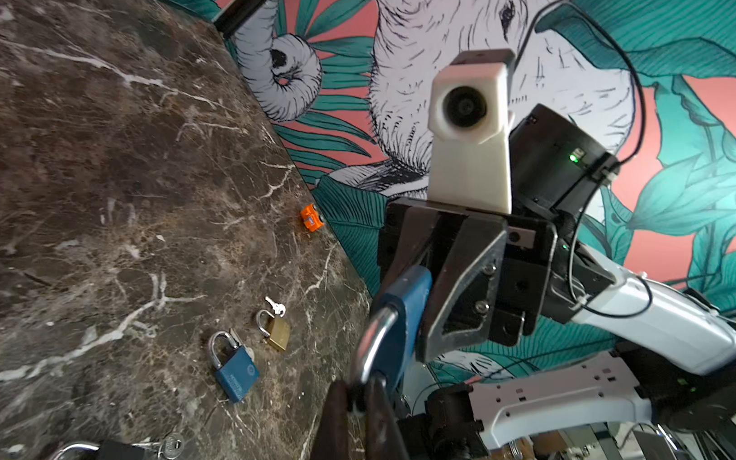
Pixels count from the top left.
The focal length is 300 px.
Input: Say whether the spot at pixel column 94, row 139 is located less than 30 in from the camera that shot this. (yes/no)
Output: yes
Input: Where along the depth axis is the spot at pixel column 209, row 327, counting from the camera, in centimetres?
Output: 30.4
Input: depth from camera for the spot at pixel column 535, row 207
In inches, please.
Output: 9.0
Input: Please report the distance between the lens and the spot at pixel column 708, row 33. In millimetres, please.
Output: 508
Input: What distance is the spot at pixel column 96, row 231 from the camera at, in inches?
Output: 9.7
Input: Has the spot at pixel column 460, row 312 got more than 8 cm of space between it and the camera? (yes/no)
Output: yes
